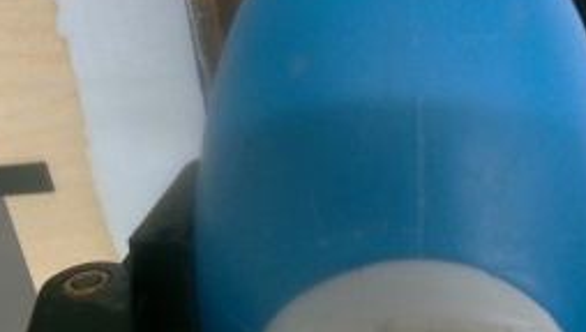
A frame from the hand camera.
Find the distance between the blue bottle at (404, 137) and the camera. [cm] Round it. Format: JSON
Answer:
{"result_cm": 7}
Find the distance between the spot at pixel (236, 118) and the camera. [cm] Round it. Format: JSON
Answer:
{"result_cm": 8}
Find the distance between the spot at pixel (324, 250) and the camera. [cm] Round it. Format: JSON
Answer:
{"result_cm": 7}
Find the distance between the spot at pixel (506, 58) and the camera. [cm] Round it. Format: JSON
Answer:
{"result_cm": 7}
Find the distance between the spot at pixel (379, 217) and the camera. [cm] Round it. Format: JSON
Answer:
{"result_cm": 7}
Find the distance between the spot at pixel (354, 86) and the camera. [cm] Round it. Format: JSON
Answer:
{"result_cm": 7}
